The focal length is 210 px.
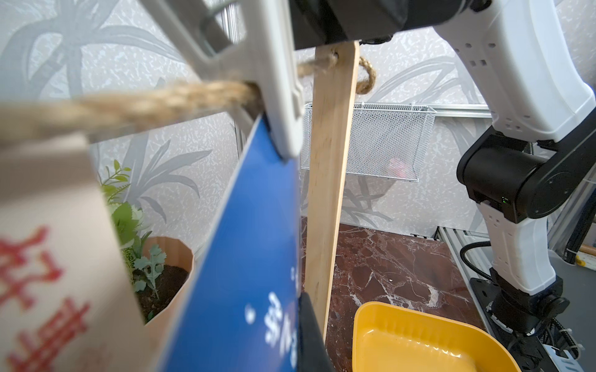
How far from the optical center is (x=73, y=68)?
1.111 feet

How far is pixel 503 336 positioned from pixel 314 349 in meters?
0.584

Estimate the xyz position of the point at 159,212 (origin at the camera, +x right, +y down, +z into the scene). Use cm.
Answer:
(-34.3, 6.5, 52.0)

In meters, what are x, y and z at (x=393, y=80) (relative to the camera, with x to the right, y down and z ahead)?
(0.280, -0.284, 0.603)

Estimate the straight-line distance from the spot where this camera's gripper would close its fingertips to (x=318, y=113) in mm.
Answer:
114

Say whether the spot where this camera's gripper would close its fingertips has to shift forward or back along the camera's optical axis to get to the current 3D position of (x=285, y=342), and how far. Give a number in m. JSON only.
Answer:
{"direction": "back", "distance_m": 0.030}

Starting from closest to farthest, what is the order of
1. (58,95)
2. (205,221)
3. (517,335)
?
(58,95) < (517,335) < (205,221)

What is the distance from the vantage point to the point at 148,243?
390 mm

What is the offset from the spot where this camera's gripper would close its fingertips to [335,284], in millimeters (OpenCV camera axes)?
(98, 185, 434)

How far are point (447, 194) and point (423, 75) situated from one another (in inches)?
14.02

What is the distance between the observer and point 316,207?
181mm

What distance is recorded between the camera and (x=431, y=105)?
58.8 centimetres

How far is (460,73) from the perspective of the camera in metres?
0.553

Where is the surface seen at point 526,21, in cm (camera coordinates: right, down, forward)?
(18.2, -12.2, 16.5)

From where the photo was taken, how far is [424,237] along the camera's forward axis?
74.4 centimetres

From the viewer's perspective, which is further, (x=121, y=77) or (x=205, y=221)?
(x=205, y=221)

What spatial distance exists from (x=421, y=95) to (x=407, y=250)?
0.428 m

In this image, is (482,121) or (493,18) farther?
(482,121)

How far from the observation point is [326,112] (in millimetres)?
148

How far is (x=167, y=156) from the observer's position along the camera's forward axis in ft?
1.714

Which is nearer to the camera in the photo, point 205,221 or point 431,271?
point 431,271

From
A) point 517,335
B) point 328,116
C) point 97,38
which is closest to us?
point 328,116

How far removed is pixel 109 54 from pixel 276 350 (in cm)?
54.0

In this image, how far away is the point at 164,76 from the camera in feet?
1.617

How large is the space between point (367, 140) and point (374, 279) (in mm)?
385

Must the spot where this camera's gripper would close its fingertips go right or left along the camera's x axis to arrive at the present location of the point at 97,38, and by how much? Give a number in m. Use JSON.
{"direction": "left", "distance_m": 0.349}

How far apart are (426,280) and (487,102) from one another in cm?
46.0
